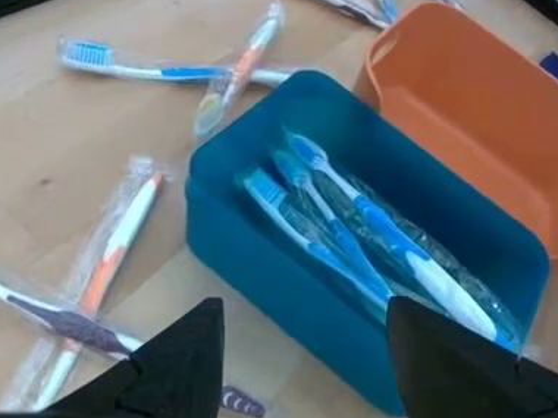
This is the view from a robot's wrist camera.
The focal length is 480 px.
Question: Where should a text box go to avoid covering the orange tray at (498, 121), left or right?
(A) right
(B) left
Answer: (B) left

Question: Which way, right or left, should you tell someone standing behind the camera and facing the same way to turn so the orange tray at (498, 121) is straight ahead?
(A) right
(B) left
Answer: (A) right

